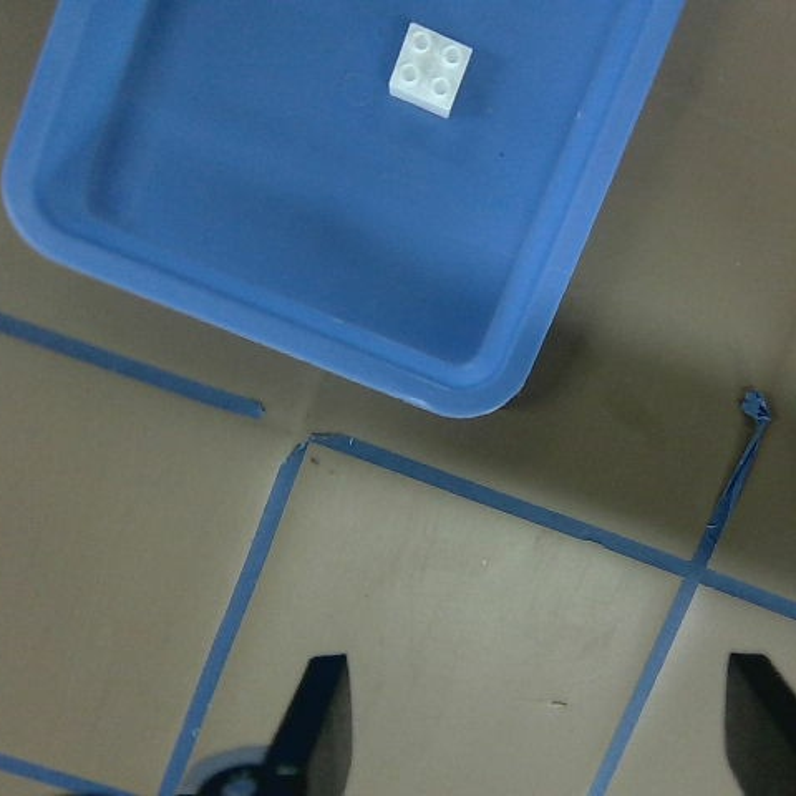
by how far is the block above or below the gripper axis in the wrist cam image
Use meters. Number only. Count down as positive.
Answer:
-0.20
gripper pushed 0.2 m where it points... still short of the block? Return a boolean.
Answer:
true
Looking at the image, is the block situated on the gripper's left or right?
Answer:
left
